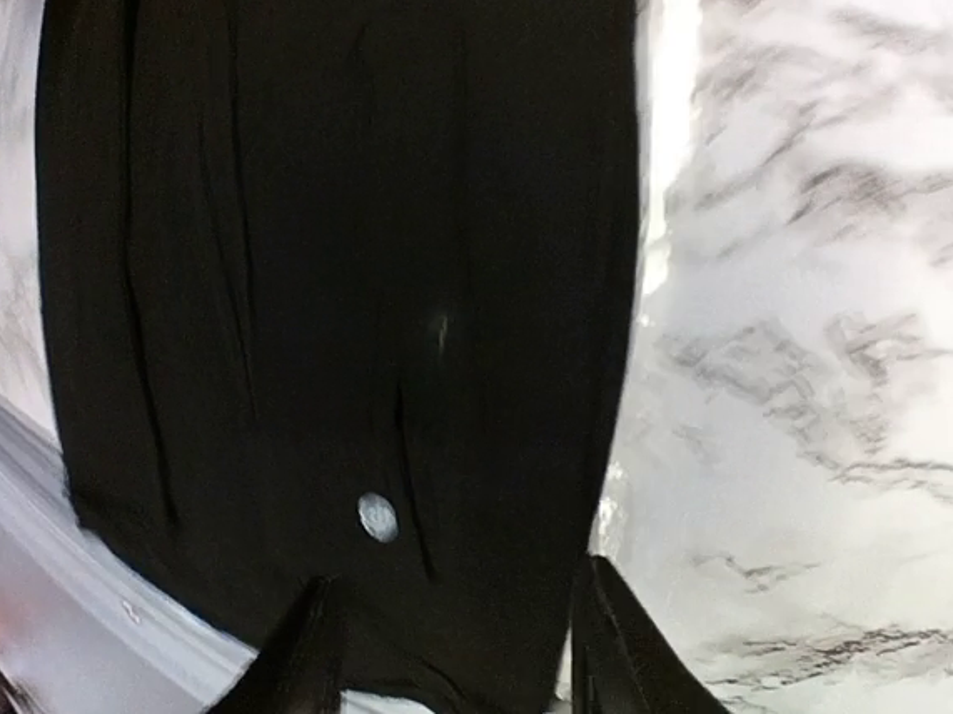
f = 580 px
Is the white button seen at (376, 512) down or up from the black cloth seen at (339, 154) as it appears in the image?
down
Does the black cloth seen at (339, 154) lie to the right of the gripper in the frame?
no
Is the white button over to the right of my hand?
no
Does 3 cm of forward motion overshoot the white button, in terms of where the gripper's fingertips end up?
no
